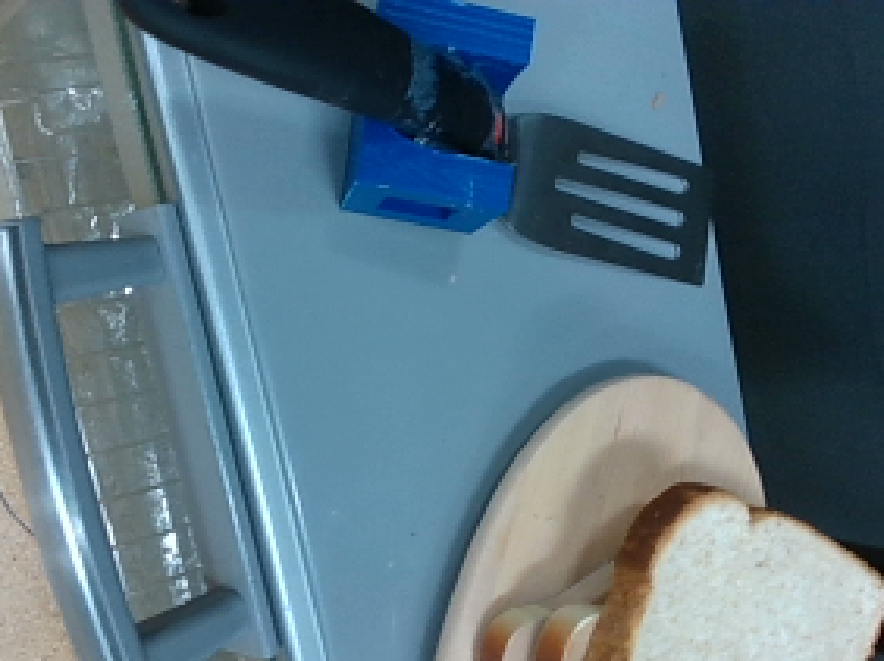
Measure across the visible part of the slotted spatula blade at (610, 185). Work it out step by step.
True size: about 4.1 cm
Opposite edges: (593, 259), (622, 140)
Size in the image = sqrt((622 - 593)^2 + (259 - 140)^2) = 122 px
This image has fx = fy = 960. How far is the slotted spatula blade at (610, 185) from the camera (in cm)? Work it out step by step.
Depth = focal length * true size / size in the image = 960 * 4.1 / 122 = 32.3 cm
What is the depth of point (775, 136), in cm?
49.6
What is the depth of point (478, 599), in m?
0.277
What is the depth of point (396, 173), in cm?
23.7
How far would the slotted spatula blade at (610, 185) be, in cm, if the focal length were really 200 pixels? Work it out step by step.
Depth = focal length * true size / size in the image = 200 * 4.1 / 122 = 6.7 cm
